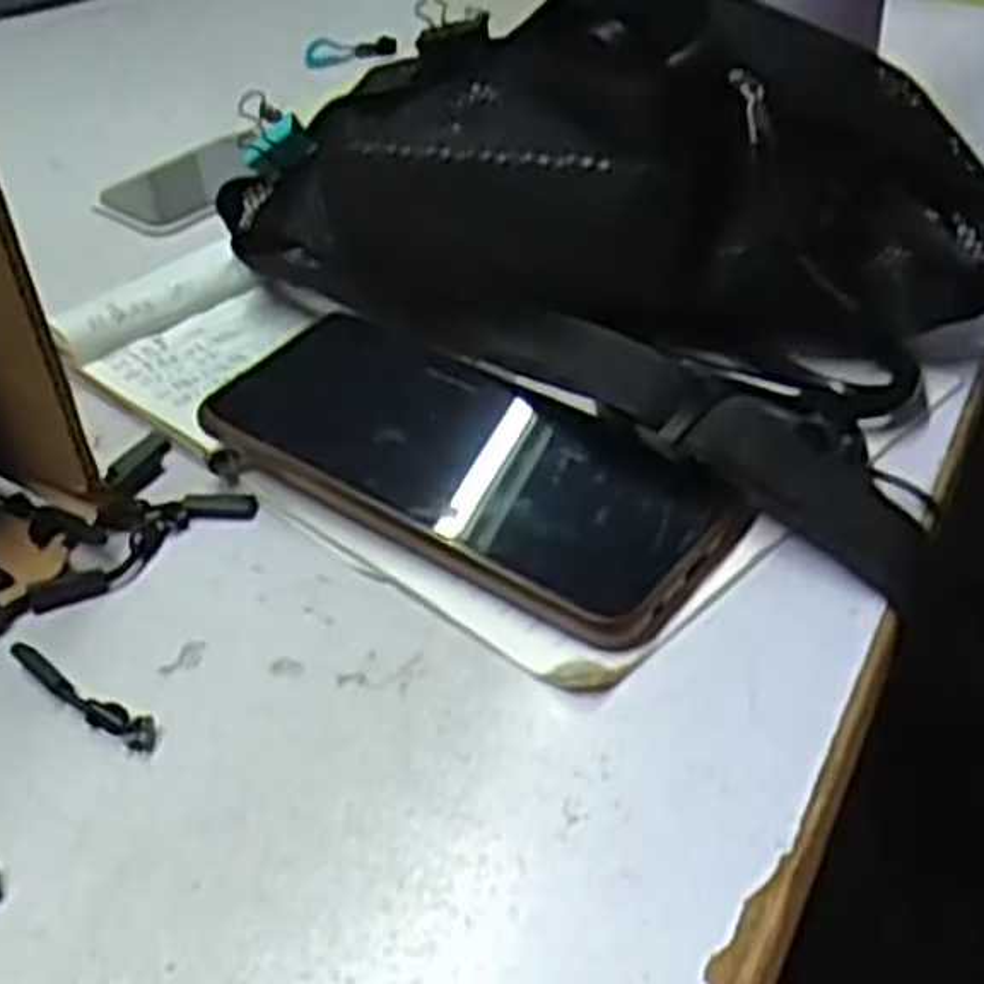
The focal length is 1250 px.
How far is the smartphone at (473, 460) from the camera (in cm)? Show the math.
Edge pixels: (264, 357), (696, 588)
True span across the line of sight ≈ 15.2 cm
Span in pixels = √((696 - 264)² + (588 - 357)²) = 490 px
Distance from the camera = focal length · true span / span in pixels = 1250 · 15.2 / 490 = 38.8 cm
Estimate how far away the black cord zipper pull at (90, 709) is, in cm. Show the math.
Edge pixels: (11, 653), (158, 739)
True span across the line of sight ≈ 4.7 cm
Span in pixels = √((158 - 11)² + (739 - 653)²) = 170 px
Distance from the camera = focal length · true span / span in pixels = 1250 · 4.7 / 170 = 34.6 cm
